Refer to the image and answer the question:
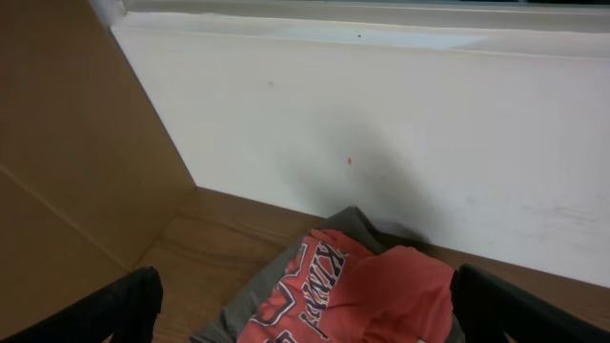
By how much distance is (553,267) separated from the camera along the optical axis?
479 millimetres

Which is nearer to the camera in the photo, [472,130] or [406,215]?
[472,130]

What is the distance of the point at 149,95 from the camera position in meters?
0.515

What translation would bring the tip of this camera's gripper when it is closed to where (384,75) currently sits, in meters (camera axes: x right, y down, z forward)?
(0.088, -0.142, 0.255)

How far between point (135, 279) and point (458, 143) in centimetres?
38.2

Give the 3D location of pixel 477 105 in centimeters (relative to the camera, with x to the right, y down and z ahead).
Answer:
(18.6, -7.3, 33.6)

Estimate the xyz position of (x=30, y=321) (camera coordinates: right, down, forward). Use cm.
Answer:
(-37.9, 20.5, 41.9)

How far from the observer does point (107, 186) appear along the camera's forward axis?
0.480 meters

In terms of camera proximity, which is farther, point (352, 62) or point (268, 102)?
point (268, 102)

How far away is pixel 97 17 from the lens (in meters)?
0.413

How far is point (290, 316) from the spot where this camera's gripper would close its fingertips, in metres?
0.295

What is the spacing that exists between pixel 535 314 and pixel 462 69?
308 mm

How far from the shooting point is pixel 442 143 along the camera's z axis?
1.272 feet

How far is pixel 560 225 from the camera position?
41.4 cm

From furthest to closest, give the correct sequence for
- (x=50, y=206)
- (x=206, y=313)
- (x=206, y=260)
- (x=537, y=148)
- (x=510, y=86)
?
(x=206, y=260) > (x=206, y=313) > (x=50, y=206) > (x=537, y=148) > (x=510, y=86)

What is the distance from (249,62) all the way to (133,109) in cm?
22.8

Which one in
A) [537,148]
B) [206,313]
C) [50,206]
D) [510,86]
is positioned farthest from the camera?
[206,313]

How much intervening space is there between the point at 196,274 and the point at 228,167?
0.664ft

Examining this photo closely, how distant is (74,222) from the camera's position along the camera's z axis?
1.456ft

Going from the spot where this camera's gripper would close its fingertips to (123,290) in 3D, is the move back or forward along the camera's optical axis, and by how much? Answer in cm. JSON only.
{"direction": "back", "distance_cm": 1.9}

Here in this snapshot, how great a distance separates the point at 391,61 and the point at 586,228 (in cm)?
34.3

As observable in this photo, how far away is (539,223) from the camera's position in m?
0.424

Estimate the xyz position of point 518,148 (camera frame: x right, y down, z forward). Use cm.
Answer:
(24.5, -2.7, 35.6)

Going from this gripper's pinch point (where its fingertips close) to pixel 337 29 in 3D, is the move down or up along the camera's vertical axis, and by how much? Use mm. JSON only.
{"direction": "up", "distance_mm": 190}

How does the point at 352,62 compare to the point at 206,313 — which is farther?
the point at 206,313

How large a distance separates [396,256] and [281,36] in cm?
29.7

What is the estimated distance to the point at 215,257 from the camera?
0.569 metres
